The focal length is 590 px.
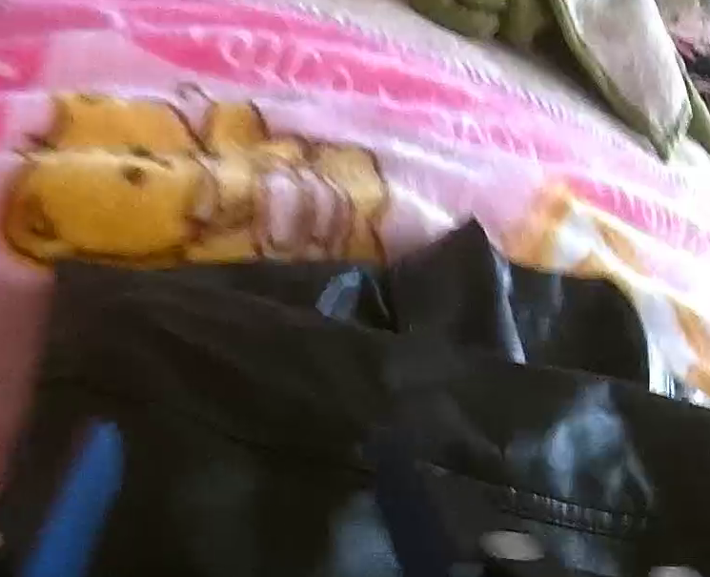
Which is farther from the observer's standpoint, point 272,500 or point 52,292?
point 52,292

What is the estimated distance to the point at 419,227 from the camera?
1.110ft

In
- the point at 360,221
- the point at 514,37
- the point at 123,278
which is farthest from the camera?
the point at 514,37

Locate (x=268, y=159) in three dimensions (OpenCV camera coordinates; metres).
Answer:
(-0.048, -0.073, 0.323)

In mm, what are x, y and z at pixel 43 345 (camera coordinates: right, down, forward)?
(-112, 21, 192)

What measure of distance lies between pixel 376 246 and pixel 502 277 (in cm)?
6.9

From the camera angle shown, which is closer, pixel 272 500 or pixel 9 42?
pixel 272 500

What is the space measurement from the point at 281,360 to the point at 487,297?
0.441ft

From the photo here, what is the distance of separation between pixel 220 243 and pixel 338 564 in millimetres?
165

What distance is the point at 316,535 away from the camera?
14.8 cm

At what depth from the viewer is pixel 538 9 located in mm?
705

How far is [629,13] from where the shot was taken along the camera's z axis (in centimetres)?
76.2

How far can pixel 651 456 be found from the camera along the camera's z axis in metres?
0.170

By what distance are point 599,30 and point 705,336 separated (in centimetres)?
49.7

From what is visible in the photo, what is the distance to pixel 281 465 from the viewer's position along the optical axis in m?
0.159

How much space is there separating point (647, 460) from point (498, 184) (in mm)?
277

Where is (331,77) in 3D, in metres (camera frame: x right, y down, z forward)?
(-0.014, -0.154, 0.413)

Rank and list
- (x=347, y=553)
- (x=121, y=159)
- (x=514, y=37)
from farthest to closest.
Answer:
1. (x=514, y=37)
2. (x=121, y=159)
3. (x=347, y=553)

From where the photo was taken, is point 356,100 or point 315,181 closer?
point 315,181

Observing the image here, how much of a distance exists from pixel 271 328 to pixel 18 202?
13.5cm

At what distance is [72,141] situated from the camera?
26.1 centimetres

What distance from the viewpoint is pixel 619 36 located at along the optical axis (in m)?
0.734

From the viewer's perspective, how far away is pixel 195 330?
0.583 ft
